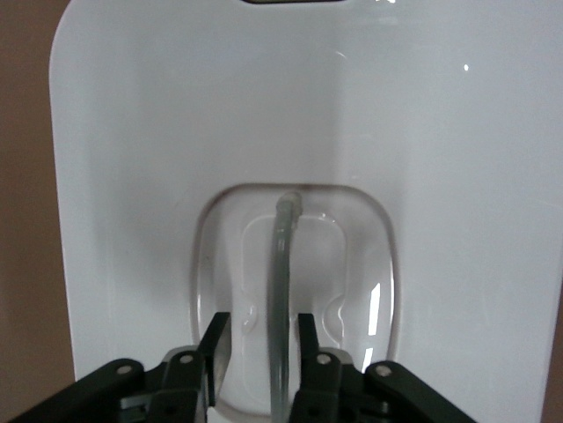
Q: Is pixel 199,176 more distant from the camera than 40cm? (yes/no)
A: no
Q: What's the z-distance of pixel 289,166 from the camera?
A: approx. 15.1cm
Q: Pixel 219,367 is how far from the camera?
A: approx. 14.4cm
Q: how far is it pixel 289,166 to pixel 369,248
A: approx. 5.1cm
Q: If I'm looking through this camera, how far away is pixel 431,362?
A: approx. 15.8cm
